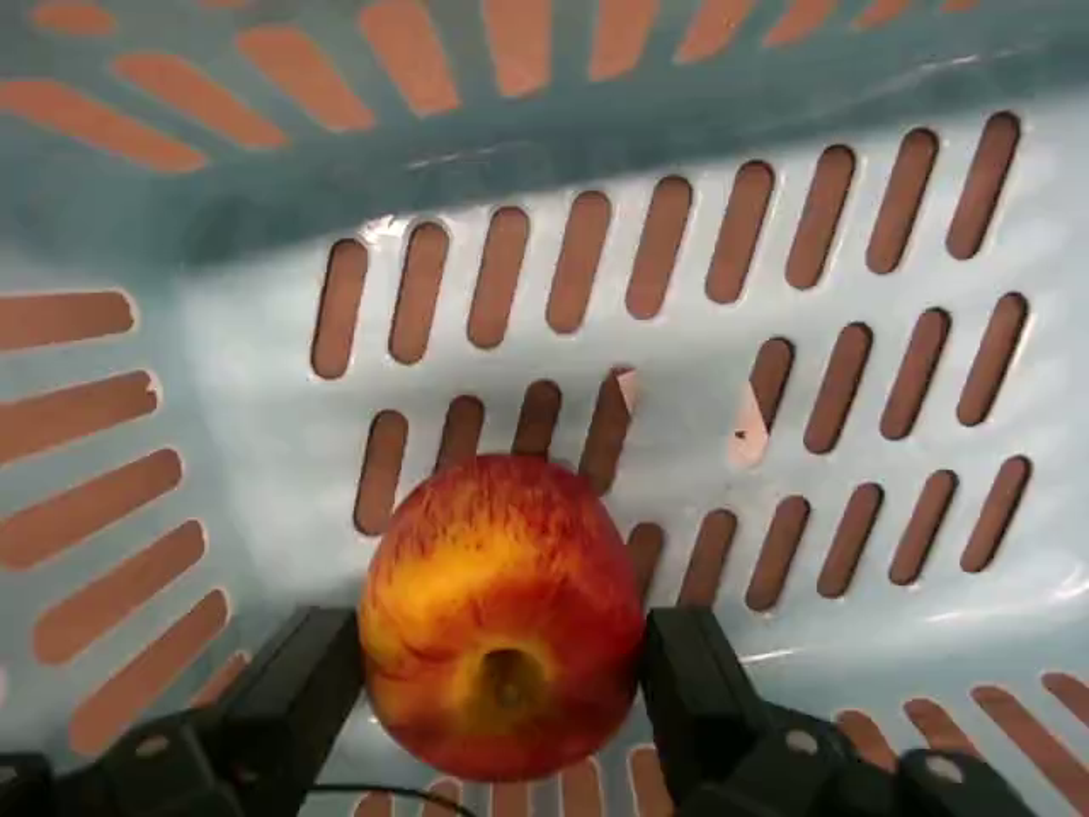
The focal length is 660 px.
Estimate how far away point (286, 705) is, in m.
0.10
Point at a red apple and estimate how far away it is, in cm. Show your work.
Position in the image: (501, 613)
Opposite edges: (359, 618), (642, 618)
Size in pixels = 642 − 359 = 283 px
True size ≈ 5.8 cm
Distance from the camera = focal length × true size / size in pixels = 660 × 5.8 / 283 = 13.5 cm
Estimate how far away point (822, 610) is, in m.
0.20
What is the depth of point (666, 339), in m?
0.18
